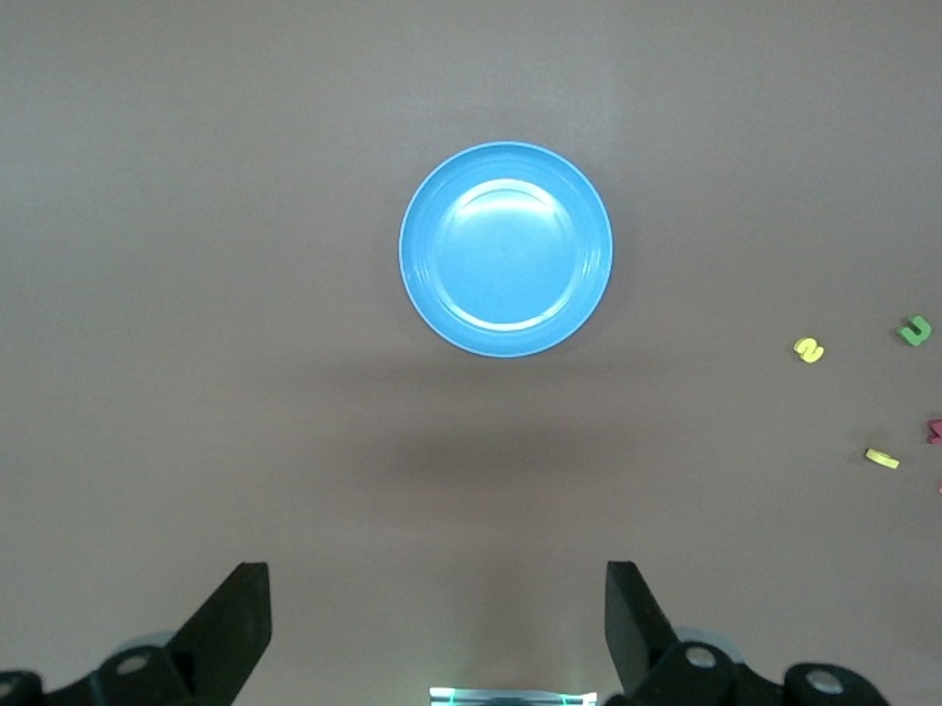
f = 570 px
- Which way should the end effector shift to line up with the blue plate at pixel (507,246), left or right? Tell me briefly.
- Looks like right.
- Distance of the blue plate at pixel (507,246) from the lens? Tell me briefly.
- Maybe 54.4 cm.
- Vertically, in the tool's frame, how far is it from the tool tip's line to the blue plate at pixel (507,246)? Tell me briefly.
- Just 13.6 cm up.
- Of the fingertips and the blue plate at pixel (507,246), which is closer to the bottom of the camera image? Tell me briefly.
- The fingertips are closer to the bottom edge than the blue plate at pixel (507,246).
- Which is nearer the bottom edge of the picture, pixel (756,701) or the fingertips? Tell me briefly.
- Pixel (756,701) is closer to the bottom edge than the fingertips.
